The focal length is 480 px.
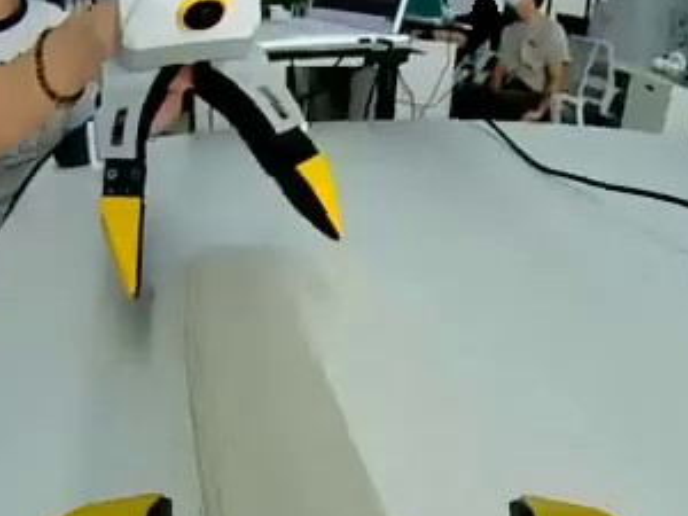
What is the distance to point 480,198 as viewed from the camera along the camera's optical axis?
0.436m

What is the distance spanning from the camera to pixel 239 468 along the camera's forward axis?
0.179 meters

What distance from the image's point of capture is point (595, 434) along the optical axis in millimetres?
198

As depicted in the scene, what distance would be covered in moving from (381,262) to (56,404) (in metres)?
0.221

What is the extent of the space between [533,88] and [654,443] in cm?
236.4

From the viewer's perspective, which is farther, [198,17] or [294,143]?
[294,143]

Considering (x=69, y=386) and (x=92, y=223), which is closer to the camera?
(x=69, y=386)

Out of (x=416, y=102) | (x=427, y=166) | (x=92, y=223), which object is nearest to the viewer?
(x=92, y=223)

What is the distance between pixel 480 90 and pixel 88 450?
243.1 cm

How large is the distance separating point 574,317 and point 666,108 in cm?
316.3

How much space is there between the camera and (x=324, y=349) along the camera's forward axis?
9.73 inches

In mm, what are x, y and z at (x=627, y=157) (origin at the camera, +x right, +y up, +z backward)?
(435, 161, -645)

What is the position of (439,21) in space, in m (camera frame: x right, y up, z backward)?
(0.360, 0.903, -1.666)

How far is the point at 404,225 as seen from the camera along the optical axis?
37.8cm

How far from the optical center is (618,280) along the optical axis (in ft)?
1.058

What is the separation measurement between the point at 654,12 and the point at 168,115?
19.119ft

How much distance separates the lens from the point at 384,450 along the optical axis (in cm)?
19.2

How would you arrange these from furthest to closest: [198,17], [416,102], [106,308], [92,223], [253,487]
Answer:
[416,102]
[92,223]
[106,308]
[198,17]
[253,487]

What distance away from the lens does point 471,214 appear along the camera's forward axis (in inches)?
15.90

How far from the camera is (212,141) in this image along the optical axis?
56.0 centimetres

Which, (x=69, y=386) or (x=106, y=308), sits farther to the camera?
(x=106, y=308)

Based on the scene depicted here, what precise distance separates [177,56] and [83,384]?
0.180 meters

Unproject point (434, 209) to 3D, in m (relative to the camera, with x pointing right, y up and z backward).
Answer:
(0.077, 0.041, -0.408)
